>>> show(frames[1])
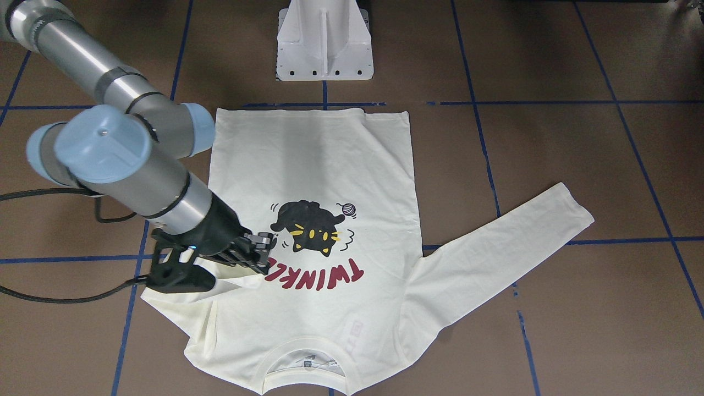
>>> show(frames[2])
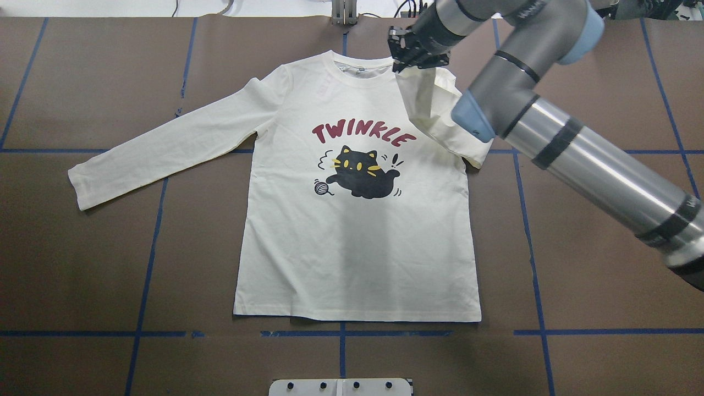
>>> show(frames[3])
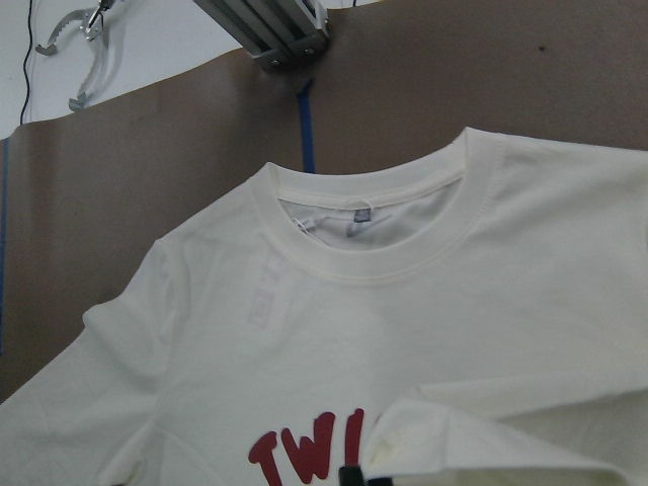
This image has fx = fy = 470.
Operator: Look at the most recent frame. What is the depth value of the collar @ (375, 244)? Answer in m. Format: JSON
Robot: {"result_m": 0.356}
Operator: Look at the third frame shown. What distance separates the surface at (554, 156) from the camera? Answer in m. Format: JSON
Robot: {"result_m": 0.313}
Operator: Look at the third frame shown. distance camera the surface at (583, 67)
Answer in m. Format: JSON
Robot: {"result_m": 0.313}
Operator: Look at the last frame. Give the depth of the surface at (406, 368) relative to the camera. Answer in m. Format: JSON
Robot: {"result_m": 0.329}
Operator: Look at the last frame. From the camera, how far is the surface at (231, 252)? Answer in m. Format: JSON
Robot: {"result_m": 0.407}
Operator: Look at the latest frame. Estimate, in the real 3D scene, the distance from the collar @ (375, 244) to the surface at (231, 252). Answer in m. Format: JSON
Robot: {"result_m": 0.130}
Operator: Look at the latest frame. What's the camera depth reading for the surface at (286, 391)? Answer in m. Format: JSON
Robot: {"result_m": 0.367}
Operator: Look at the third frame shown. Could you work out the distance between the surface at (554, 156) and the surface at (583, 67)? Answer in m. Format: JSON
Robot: {"result_m": 0.063}
